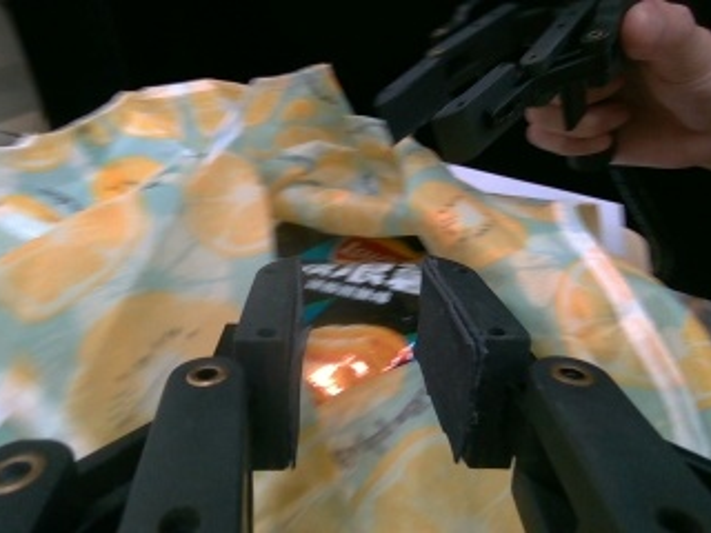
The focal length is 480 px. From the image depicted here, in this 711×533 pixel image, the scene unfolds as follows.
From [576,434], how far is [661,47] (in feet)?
0.689

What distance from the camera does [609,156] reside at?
28.2cm

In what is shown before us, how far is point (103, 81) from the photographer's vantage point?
1.329 m

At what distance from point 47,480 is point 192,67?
1.578m

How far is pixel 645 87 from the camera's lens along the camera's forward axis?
10.06 inches

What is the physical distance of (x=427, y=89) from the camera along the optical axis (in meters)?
0.225

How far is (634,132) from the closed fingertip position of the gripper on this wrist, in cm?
23.5

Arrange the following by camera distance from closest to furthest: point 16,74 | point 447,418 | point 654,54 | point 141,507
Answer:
point 141,507 < point 447,418 < point 654,54 < point 16,74

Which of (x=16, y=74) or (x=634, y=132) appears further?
(x=16, y=74)

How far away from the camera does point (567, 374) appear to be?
0.250ft

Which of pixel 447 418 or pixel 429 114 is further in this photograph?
pixel 429 114

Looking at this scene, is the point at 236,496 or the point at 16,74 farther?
the point at 16,74

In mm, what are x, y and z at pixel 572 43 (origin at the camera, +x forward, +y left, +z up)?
(203, -87, 91)

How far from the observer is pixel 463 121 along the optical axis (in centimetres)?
19.0

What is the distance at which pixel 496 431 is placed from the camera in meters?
0.083

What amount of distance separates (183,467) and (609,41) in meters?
0.219

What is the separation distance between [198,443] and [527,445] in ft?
0.170

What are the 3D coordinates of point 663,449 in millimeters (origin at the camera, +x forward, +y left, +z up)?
(60, -37, -22)

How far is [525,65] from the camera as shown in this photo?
196mm

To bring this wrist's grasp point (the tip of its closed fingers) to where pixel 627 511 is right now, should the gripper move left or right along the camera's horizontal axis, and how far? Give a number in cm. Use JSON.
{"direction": "right", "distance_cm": 2.8}

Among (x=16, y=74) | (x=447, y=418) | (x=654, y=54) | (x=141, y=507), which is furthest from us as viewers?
(x=16, y=74)

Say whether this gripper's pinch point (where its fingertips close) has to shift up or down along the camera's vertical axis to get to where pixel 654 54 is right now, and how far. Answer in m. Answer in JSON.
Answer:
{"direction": "up", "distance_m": 0.097}

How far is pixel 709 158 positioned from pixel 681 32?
0.097 m

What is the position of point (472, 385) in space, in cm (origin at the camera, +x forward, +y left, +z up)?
(8.0, -1.9, -1.9)

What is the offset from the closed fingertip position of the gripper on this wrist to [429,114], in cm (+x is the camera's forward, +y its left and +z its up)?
(11.7, -3.4, 7.9)

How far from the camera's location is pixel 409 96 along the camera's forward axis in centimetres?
22.0

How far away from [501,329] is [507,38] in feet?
0.671
